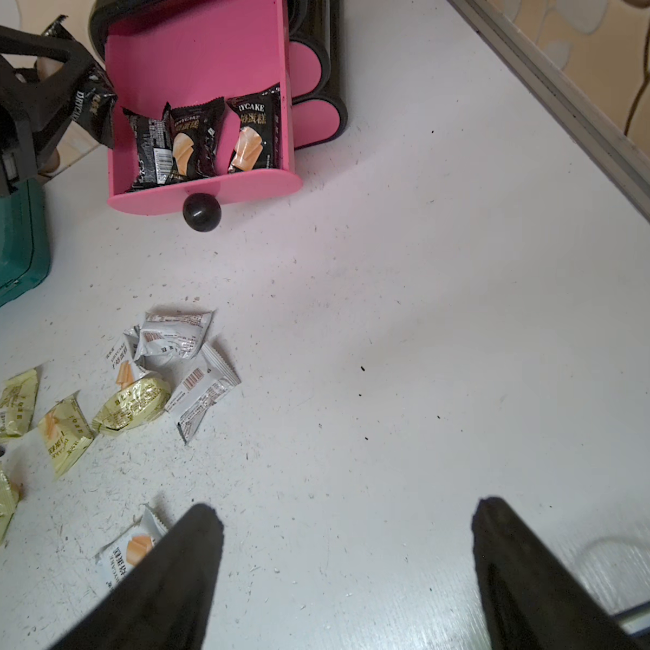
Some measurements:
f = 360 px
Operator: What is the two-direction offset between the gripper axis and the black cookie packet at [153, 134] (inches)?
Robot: 6.4in left and 3.2in up.
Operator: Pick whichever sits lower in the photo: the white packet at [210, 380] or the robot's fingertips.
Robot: The robot's fingertips.
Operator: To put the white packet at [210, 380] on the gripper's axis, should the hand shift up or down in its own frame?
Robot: Down.
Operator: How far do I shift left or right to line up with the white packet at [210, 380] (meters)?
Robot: 0.133m left.
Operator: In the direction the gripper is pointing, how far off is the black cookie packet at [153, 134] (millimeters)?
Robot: About 281mm.
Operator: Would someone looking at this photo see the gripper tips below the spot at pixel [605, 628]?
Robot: No.
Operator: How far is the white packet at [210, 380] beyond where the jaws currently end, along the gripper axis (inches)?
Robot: About 9.5in.
